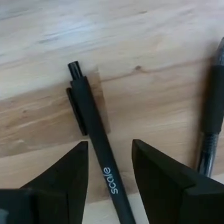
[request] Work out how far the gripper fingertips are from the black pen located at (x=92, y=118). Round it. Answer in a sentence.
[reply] I'd put it at 2 cm.
